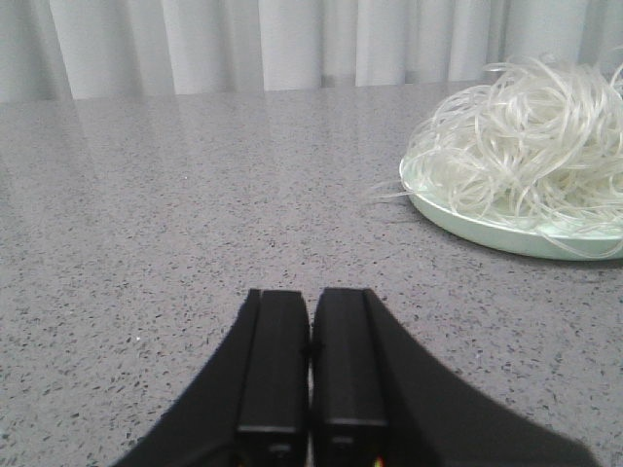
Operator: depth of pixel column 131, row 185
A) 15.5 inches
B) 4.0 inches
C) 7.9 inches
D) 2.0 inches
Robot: A
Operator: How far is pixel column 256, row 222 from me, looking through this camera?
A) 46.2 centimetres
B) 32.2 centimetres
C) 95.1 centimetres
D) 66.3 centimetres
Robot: B
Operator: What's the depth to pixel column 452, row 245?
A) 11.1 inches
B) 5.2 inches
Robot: A
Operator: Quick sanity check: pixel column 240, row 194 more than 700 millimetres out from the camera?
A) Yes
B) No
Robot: B
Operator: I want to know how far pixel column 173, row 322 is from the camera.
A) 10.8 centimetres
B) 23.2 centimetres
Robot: B
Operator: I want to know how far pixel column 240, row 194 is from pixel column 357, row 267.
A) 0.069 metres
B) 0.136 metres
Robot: B
